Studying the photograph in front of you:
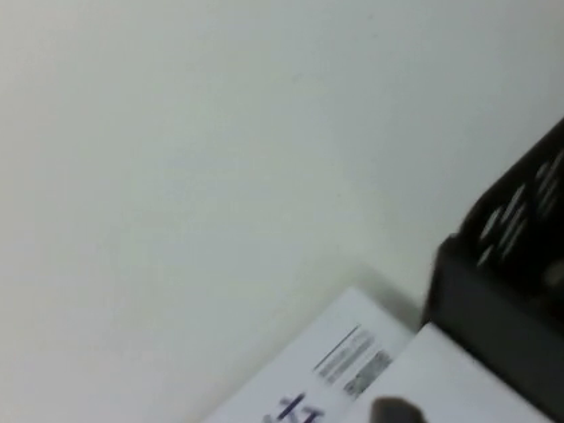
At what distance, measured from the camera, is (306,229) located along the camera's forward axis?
1.162ft

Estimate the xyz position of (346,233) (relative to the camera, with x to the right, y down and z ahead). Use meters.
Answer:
(0.028, 0.010, 0.352)

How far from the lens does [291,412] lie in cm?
28.2

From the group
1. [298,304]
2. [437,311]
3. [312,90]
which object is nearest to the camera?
[437,311]

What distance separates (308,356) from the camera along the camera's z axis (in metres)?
0.295

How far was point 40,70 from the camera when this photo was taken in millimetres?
411

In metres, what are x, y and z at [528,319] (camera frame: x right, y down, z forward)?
(0.070, 0.031, 0.233)

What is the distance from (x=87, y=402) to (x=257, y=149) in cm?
13.8

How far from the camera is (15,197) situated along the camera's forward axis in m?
0.369

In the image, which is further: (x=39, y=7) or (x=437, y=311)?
(x=39, y=7)

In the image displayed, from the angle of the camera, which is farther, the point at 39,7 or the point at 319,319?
the point at 39,7

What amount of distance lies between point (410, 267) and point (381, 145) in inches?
2.59

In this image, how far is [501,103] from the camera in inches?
15.37

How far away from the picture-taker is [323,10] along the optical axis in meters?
0.429

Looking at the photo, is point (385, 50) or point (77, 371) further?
point (385, 50)

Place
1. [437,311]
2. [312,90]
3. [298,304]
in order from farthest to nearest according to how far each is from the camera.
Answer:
[312,90] > [298,304] > [437,311]

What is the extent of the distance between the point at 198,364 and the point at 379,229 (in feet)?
0.321

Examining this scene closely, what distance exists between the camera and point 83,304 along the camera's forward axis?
1.107ft

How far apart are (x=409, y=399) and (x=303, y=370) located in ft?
0.135

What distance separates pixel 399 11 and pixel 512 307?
232 mm

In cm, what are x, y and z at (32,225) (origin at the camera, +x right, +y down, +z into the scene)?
(-11.1, 0.6, 36.0)

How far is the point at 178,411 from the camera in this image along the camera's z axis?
310 millimetres

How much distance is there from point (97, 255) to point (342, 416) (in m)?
0.135
